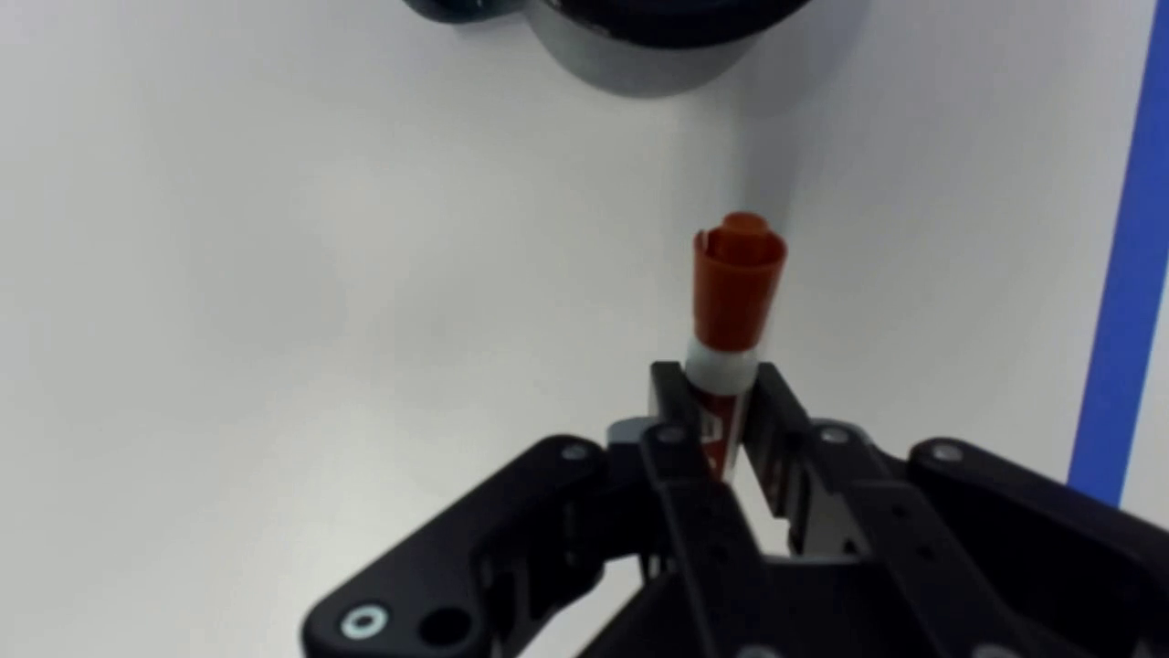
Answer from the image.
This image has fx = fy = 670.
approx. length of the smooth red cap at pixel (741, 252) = 3.0 cm
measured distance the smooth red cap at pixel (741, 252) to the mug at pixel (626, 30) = 6.3 cm
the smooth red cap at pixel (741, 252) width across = 1.7 cm
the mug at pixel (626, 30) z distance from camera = 16.1 cm
